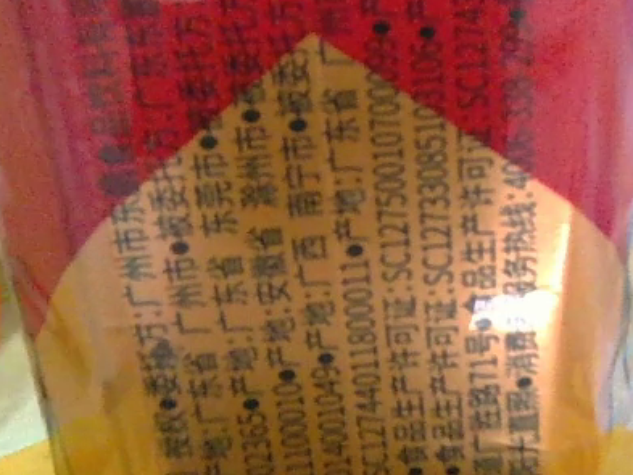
[request] How far off is the spot at <206, 29> from whoever took this picture?
[reply] roughly 2 inches
[request] Find the distance between the spot at <239, 124> and the camera.
[reply] roughly 2 inches
[request] Tell me the distance between the camera and the spot at <293, 390>.
[reply] roughly 2 inches
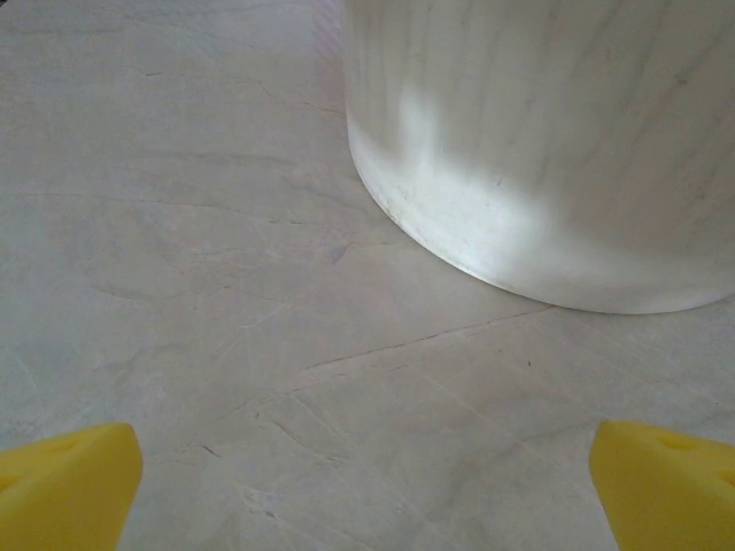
[request] How far off is the spot at <267, 390> from whoever took this picture?
[reply] roughly 6 inches
[request] Find the distance between the spot at <137, 85> and the camera.
[reply] roughly 10 inches
[request] Tell me the distance between the camera and the spot at <639, 149>.
[reply] roughly 4 inches
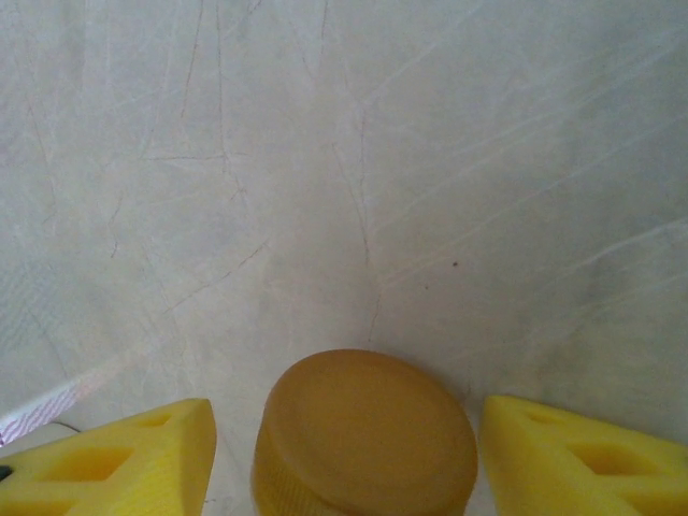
[request] How far off is the spot at <421, 375> from whoever took this picture?
[reply] roughly 3 inches
[request] Find the distance between the spot at <464, 145> and the camera.
[reply] roughly 3 inches
[request] Tell me the distance between the camera and the spot at <152, 427>.
[reply] roughly 3 inches
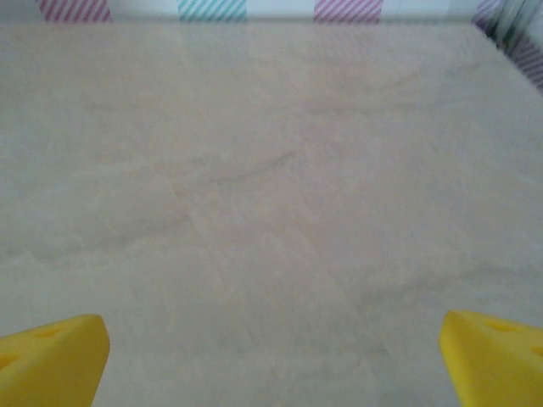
[request] How far off is the spot at <428, 383> from whoever took this picture?
[reply] roughly 6 inches
[request] Find the distance between the spot at <176, 337> and the camera.
[reply] roughly 7 inches
[request] Tell me the distance between the camera and the spot at <450, 47>.
[reply] roughly 15 inches
